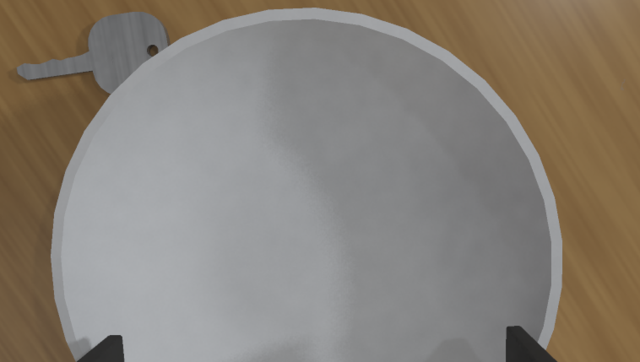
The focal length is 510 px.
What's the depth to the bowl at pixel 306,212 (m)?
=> 0.175 m
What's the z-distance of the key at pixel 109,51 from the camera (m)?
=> 0.174 m
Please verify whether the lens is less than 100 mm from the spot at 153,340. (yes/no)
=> no
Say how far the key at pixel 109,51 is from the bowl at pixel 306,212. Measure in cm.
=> 8.6 cm
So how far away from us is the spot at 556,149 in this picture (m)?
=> 0.172 m
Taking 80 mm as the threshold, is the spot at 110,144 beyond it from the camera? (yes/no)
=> yes
